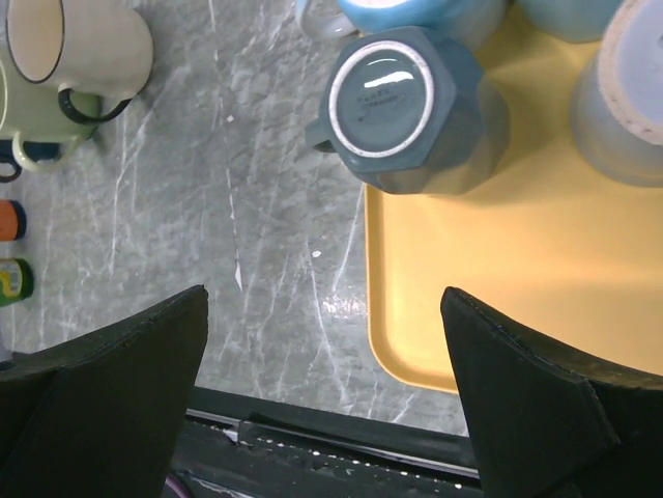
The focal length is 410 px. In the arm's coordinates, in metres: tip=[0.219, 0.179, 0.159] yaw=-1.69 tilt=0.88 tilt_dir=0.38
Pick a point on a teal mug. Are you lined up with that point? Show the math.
Teal mug: pixel (399, 104)
Where the gripper would land if it went straight down: (444, 250)
Offset right in the image: about 0.012 m (measured parallel to the ground, though from here the point appears left of the landing spot)
Offset up in the image: about 0.074 m
Image right, in the arm's axes = (cos(yaw), sin(yaw)) = (cos(-1.69), sin(-1.69)) = (-0.119, -0.993)
Image up, in the arm's axes = (-sin(yaw), cos(yaw)) = (0.993, -0.119)
Move = offset right * image right + offset up * image up = 0.012 * (-0.119, -0.993) + 0.074 * (0.993, -0.119) = (0.072, -0.021) m
Target = tip + move = (0.219, 0.179) + (0.072, -0.021) = (0.291, 0.158) m
Distance to move = sqrt(0.072^2 + (-0.021)^2) = 0.075 m
Lined up (within 0.02 m)? 0.075 >= 0.02, so no
